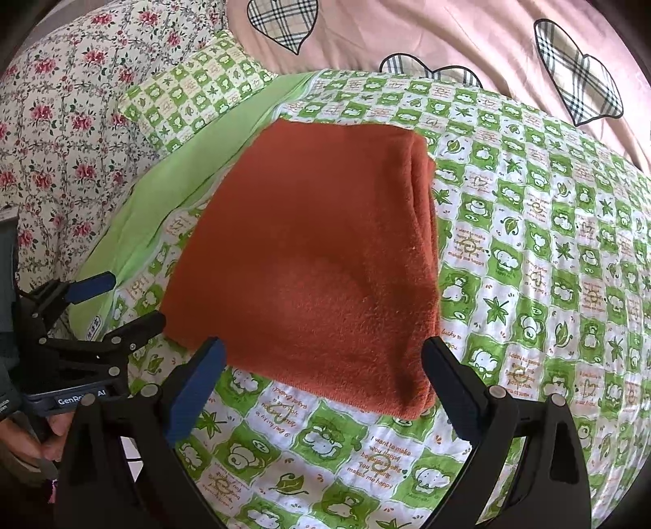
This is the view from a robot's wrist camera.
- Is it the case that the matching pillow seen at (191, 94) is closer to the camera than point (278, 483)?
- no
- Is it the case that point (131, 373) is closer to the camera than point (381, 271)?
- no
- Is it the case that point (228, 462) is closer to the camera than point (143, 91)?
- yes
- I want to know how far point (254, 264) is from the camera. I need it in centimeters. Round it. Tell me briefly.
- The camera is 20 centimeters from point (254, 264).
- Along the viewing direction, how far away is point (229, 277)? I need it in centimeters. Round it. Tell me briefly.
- 20 centimeters from the camera.
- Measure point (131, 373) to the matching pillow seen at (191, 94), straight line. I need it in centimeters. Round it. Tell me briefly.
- Looks like 58 centimeters.
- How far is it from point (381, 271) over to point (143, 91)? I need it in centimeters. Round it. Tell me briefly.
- The distance is about 64 centimeters.
